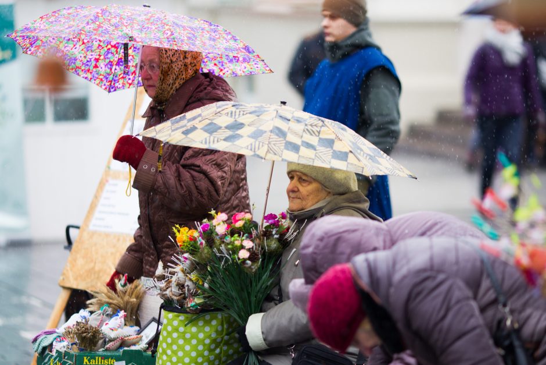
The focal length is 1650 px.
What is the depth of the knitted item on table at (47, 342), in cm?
850.0
